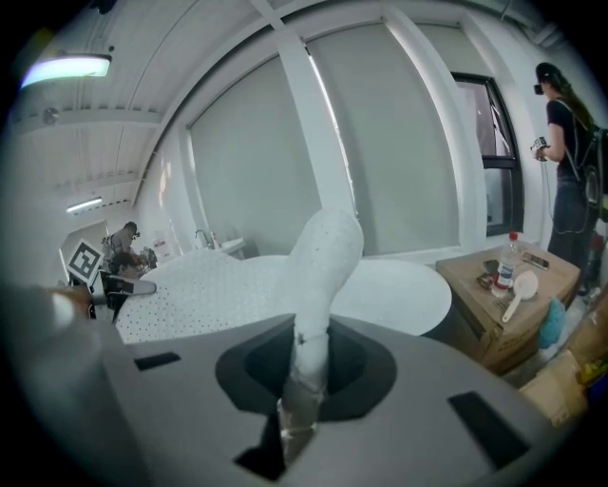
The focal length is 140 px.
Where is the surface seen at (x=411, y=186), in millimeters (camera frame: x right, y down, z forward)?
(725, -396, 849)

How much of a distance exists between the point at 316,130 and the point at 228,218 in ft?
4.123

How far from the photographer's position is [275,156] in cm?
109.3

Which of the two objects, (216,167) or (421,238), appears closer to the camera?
(421,238)

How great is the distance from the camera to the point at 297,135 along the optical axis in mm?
977

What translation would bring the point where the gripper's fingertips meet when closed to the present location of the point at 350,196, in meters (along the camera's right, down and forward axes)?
(0.274, -0.357, 0.786)

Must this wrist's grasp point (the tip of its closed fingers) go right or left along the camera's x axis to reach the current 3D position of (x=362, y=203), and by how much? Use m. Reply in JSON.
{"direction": "right", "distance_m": 0.402}

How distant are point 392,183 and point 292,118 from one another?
93.6 cm

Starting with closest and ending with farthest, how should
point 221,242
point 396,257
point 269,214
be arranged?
point 396,257
point 269,214
point 221,242

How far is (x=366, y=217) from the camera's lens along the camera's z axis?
102.9 cm

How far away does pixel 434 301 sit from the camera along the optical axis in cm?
43.4

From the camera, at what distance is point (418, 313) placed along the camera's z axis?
426 millimetres

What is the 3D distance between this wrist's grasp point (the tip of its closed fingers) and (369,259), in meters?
1.097

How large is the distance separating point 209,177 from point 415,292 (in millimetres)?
2151

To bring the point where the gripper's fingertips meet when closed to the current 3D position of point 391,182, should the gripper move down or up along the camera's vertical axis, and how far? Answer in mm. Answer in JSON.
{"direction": "up", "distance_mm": 484}

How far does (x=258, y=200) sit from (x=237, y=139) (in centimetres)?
68.6

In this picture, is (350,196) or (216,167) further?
(216,167)

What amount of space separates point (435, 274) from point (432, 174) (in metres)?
0.716

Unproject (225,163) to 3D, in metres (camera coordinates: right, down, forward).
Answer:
(-0.887, -0.849, 1.283)

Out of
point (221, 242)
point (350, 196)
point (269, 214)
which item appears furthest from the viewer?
point (221, 242)

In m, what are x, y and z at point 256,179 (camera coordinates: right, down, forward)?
(-0.492, -0.591, 1.221)

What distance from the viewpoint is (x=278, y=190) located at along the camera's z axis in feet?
3.868

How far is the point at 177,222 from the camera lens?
64.96 inches

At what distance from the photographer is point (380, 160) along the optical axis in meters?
0.869

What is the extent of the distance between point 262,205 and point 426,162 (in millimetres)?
1370

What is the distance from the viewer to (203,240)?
5.091ft

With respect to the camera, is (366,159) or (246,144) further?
(246,144)
